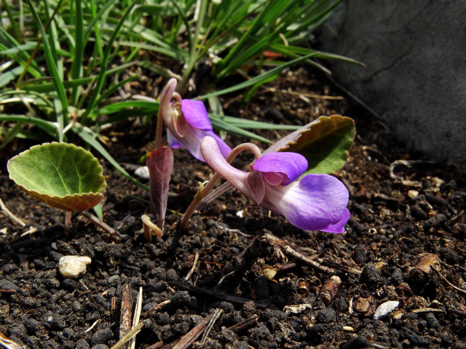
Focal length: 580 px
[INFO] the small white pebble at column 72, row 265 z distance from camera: 0.081 meters.
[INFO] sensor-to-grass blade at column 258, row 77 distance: 0.104 meters.
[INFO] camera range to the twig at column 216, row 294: 0.079 meters.
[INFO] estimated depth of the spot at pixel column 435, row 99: 0.102 meters.
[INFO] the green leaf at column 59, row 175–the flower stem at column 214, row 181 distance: 0.025 meters.
